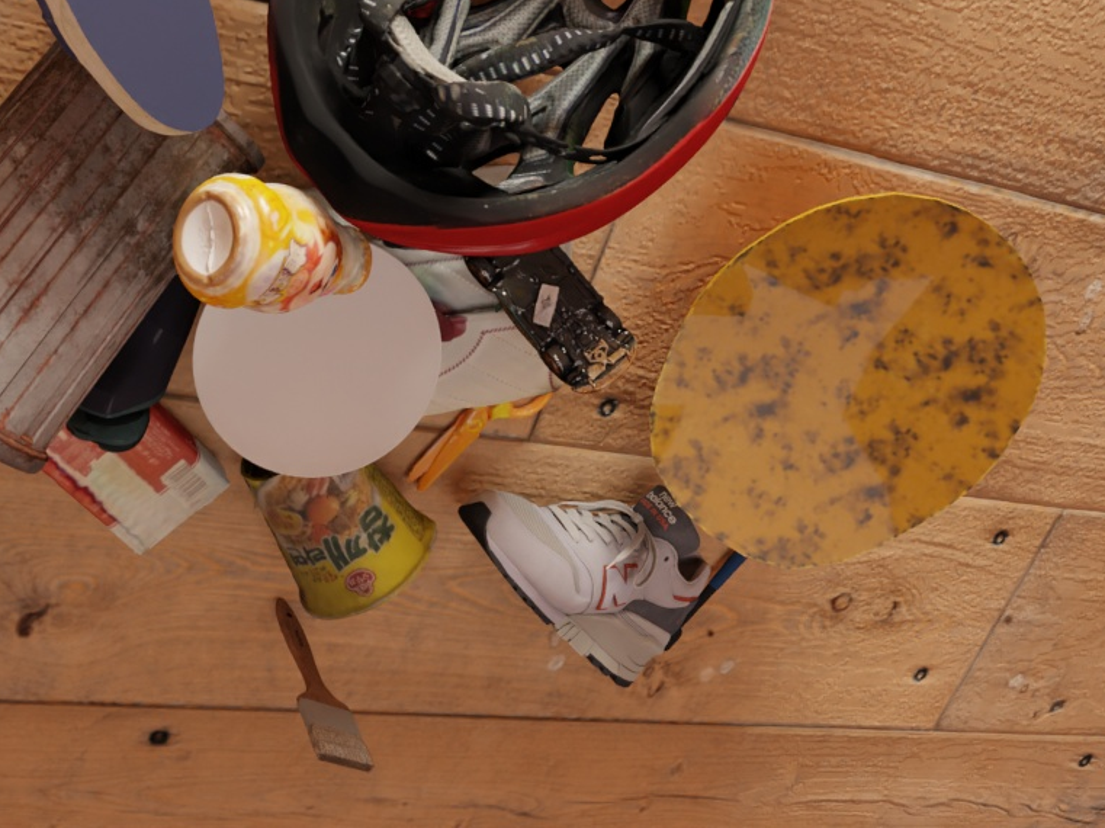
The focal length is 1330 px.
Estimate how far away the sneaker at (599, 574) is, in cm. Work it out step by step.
Edges: (482, 494), (646, 668)
Actual span parallel to the image plane ≈ 16.8 cm
Span in the image = sqrt((646 - 482)^2 + (668 - 494)^2) = 239 px
Distance = focal length * actual span / span in the image = 1330 * 16.8 / 239 = 93.5 cm
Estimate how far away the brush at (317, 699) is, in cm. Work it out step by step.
Edges: (277, 596), (350, 767)
Actual span parallel to the image plane ≈ 12.1 cm
Span in the image = sqrt((350 - 277)^2 + (767 - 596)^2) = 186 px
Distance = focal length * actual span / span in the image = 1330 * 12.1 / 186 = 86.5 cm
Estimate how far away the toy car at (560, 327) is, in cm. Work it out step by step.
Edges: (485, 257), (590, 387)
Actual span parallel to the image plane ≈ 9.2 cm
Span in the image = sqrt((590 - 485)^2 + (387 - 257)^2) = 167 px
Distance = focal length * actual span / span in the image = 1330 * 9.2 / 167 = 73.3 cm
